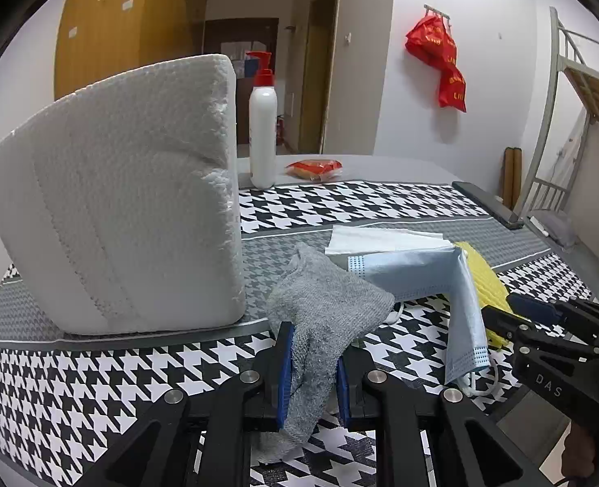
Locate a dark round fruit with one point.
Dark round fruit not found

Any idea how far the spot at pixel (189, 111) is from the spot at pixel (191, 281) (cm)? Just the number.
8.9

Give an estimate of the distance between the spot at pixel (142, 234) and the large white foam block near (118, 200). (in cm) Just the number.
2.1

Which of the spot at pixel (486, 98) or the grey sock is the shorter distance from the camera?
grey sock

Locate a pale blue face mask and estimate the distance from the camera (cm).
(432, 273), 16.0 centimetres

